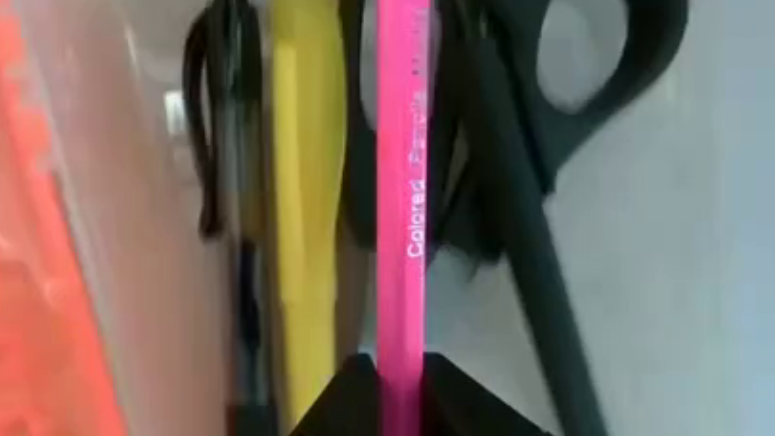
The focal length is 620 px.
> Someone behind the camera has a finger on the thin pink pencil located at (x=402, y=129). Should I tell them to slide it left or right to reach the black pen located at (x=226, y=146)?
left
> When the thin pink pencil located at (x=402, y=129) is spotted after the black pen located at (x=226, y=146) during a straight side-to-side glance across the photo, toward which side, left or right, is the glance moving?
right
